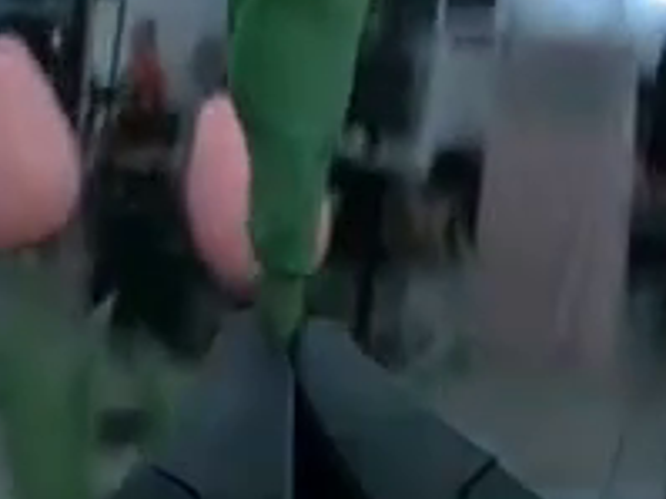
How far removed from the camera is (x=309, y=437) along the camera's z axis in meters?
0.09

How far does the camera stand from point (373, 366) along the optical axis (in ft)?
0.31

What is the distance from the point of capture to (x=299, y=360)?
0.10 m

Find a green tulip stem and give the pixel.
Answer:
(282, 262)

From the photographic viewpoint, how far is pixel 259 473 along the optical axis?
2.91 inches

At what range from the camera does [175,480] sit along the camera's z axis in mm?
71
